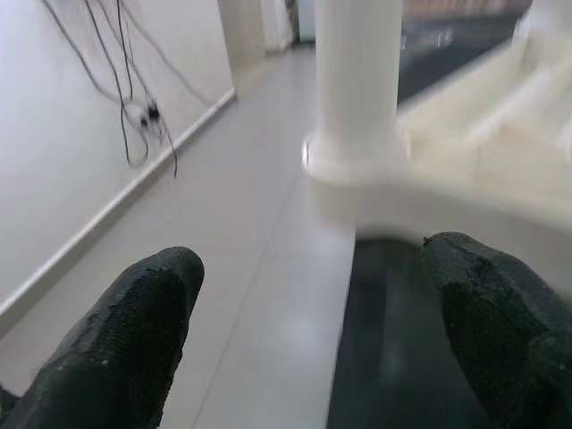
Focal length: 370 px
Prompt: Find the distance between the surface at (454, 339) and the surface at (53, 268). In mm, please. A rough figure will do. Format: JSON
Response: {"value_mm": 1407}

Prompt: So is the surface at (53, 268) further from the camera than 3000 millimetres, would you say? Format: JSON
Response: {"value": false}

Prompt: Give the depth of the surface at (491, 393) relative to the camera. In mm, please. A rough figure will do. Format: JSON
Response: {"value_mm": 70}

Prompt: By how much does the camera's distance to the surface at (544, 71) exceed its distance to the surface at (454, 339) (mm)? A rough figure will do. Format: JSON
Response: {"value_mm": 205}

